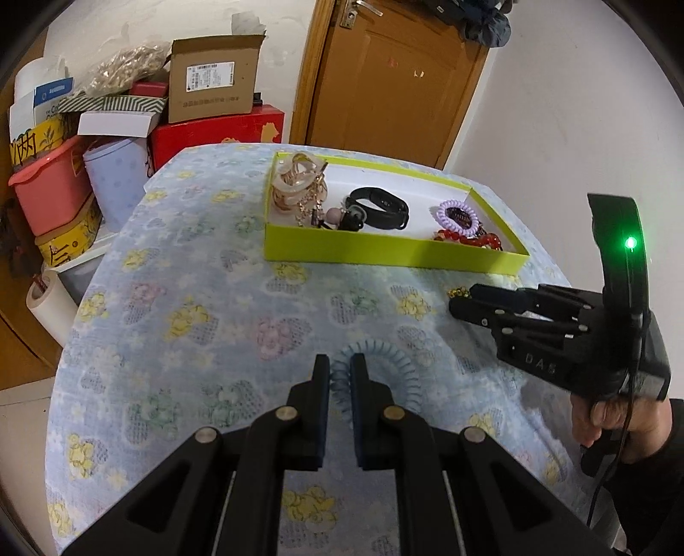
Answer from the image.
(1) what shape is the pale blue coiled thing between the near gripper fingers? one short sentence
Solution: It's shaped like a ring.
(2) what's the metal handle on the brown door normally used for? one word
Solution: Opening
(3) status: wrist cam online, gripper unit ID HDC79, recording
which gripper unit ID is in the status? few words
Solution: Unit ID HDC79
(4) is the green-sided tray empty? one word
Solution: No
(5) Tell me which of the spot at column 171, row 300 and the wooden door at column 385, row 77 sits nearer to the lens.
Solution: spot at column 171, row 300
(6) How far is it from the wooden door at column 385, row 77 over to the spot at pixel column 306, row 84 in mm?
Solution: 324
